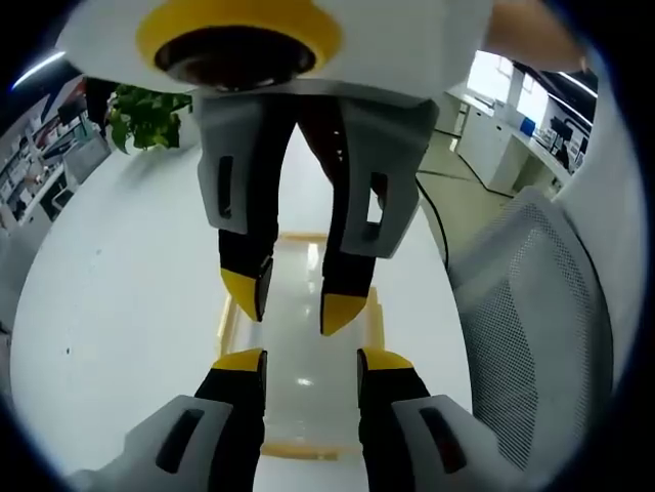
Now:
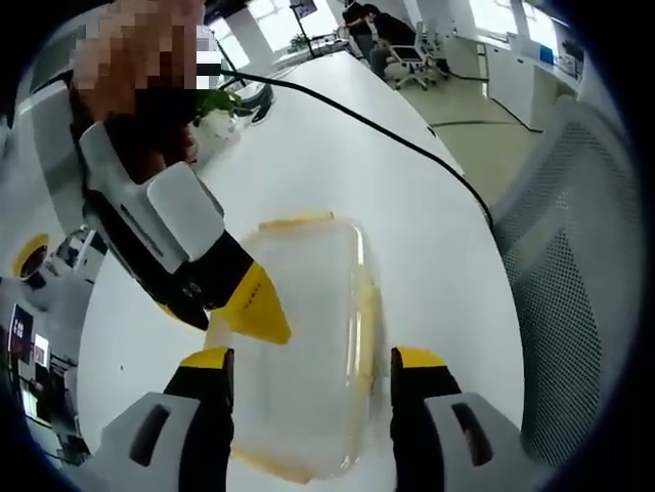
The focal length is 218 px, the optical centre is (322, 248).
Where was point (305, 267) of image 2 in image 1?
[293, 275]
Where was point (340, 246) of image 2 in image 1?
hidden
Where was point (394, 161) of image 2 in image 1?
hidden
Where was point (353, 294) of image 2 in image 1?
hidden
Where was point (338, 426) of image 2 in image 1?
[324, 418]
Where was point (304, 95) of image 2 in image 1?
hidden
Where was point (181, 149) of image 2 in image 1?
moved
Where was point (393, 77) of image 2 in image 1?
hidden
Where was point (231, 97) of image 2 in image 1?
hidden
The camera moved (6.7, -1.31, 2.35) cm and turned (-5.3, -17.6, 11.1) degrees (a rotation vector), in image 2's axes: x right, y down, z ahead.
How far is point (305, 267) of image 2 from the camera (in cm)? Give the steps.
Match in image 1: (293, 275)
Lens distortion: small
Without the rotation = (293, 275) rotated by (5.3, 17.6, -11.1) degrees = (364, 253)
Disparity in x = 364 - 305 = 59 px
Pixels from centre = 364 - 322 = 42 px
Depth = (focal length * move right - pixels from centre * move ahead) / disparity = (218 * 6.7 - 42 * 2.35) / 59 = (1460.6 - 98.7) / 59 = 1361.9 / 59 = 23.1 cm
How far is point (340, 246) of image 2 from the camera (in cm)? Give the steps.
Match in image 1: hidden, so can't triangulate
Estimated depth: about 23.1 cm
